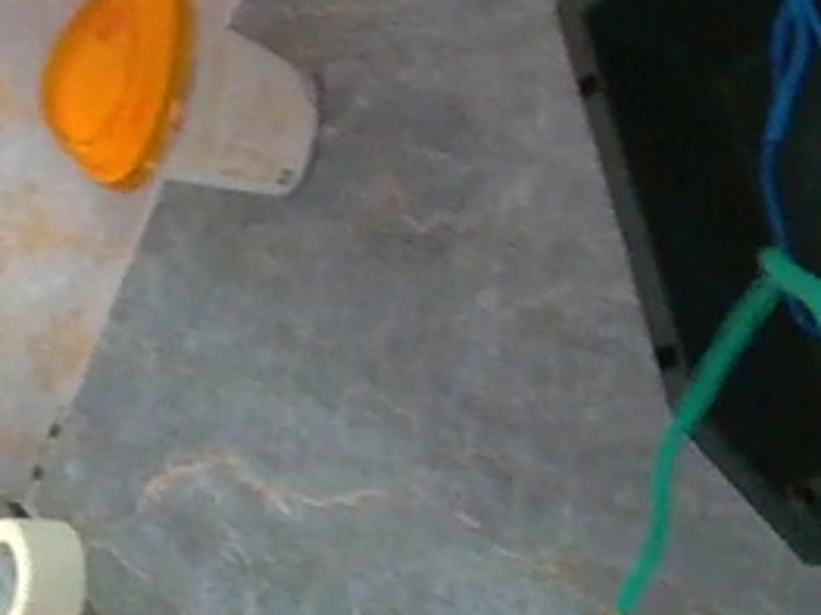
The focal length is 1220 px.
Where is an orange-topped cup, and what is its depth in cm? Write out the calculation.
Pixel: (145, 101)
Opposite edges: (71, 25), (281, 192)
Apparent size = sqrt((281 - 71)^2 + (192 - 25)^2) = 268 px
Actual size: about 12.5 cm
Depth = focal length * actual size / apparent size = 1220 * 12.5 / 268 = 56.9 cm
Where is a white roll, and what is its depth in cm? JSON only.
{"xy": [26, 569], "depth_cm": 64.1}
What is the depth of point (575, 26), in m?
0.38
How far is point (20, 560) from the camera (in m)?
0.65
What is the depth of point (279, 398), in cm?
57.4
